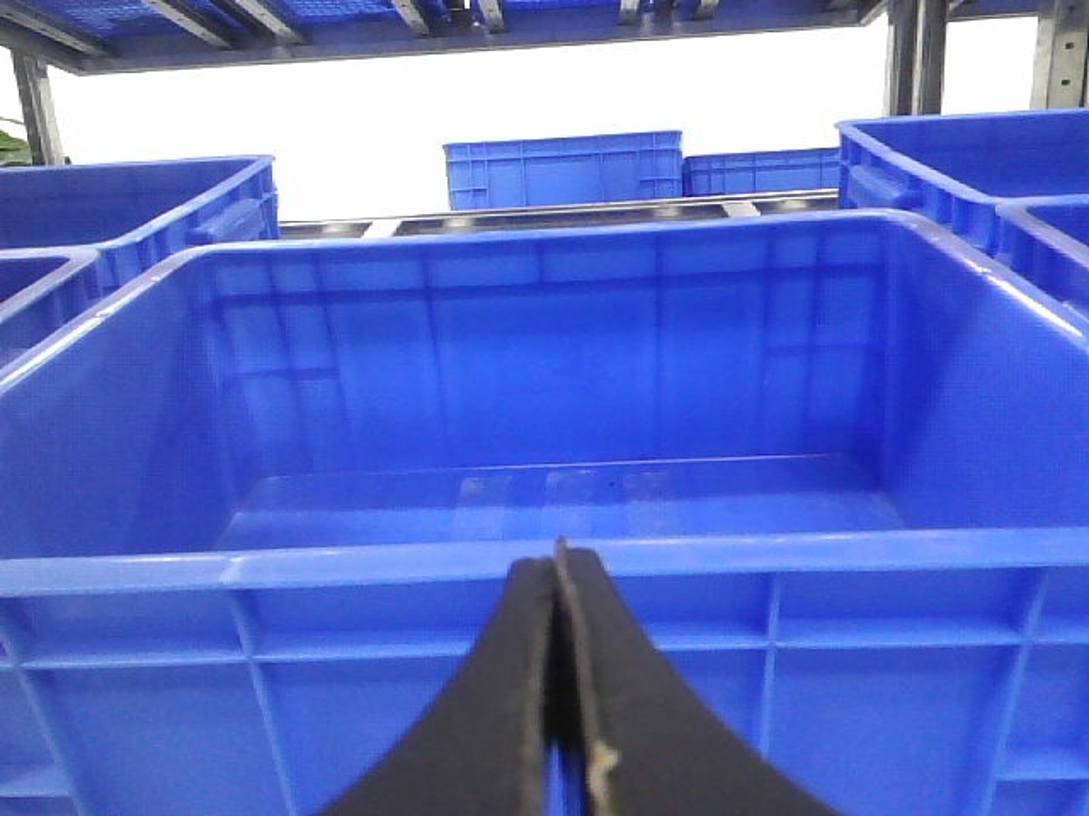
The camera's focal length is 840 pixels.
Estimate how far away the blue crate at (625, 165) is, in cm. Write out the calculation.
True size ≈ 41.6 cm
Edge pixels: (448, 178), (681, 164)
Size in pixels = √((681 − 448)² + (178 − 164)²) = 233 px
Depth = focal length × true size ÷ size in pixels = 840 × 41.6 ÷ 233 = 150.0 cm
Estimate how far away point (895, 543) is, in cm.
20.8
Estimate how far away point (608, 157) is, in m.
1.491
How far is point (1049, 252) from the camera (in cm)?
42.2
